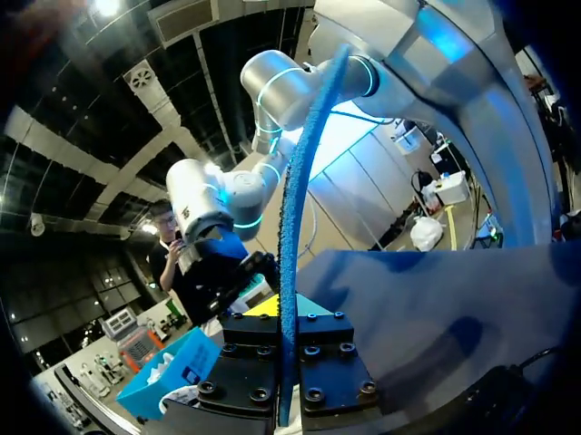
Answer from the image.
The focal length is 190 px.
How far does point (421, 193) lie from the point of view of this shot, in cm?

Point (421, 193) sits about 199.6 cm away.

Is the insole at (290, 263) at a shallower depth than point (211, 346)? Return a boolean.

true

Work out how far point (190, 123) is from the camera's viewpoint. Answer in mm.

Depth: 3927 mm.

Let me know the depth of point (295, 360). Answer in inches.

2.8 in.

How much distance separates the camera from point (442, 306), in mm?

Somewhere near 194 mm.

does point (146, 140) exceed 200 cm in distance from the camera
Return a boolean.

true

